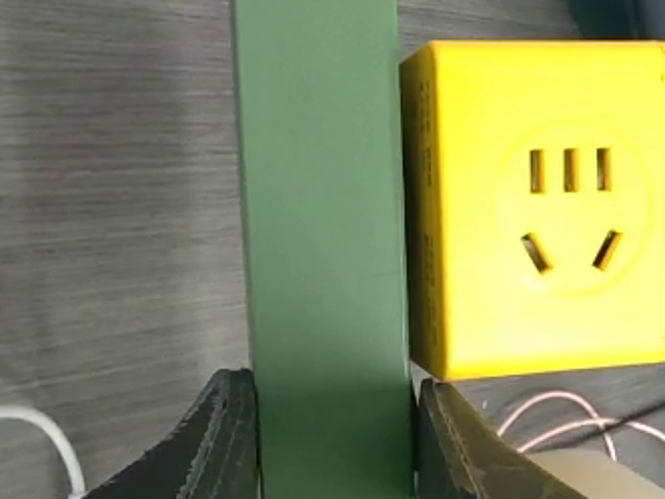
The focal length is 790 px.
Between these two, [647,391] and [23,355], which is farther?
[647,391]

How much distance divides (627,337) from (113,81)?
20.1 centimetres

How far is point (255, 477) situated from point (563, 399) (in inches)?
11.63

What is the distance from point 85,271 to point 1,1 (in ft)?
0.29

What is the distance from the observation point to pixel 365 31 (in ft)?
0.41

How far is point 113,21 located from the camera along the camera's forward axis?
0.27m

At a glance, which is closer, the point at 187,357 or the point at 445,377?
the point at 445,377

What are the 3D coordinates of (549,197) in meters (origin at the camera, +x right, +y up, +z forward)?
(0.035, 0.008, 0.125)

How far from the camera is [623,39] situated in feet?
1.32

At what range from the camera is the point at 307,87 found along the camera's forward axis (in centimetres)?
12.5

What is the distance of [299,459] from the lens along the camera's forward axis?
0.439ft

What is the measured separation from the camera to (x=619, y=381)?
0.42 m

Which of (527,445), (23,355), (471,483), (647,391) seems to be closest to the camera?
(471,483)

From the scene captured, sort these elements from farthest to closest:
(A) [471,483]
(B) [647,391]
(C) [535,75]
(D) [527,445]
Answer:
(B) [647,391], (D) [527,445], (C) [535,75], (A) [471,483]

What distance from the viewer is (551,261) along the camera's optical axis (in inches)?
4.93

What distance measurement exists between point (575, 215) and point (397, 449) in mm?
50

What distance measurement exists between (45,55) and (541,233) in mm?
194

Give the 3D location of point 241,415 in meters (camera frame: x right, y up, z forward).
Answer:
(-0.014, -0.026, 0.121)

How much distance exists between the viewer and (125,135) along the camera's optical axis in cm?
27.3

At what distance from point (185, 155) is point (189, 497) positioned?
8.25 inches

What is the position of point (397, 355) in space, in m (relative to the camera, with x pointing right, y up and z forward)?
(0.011, -0.018, 0.133)

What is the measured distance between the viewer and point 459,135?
123mm

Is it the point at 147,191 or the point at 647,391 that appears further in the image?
the point at 647,391
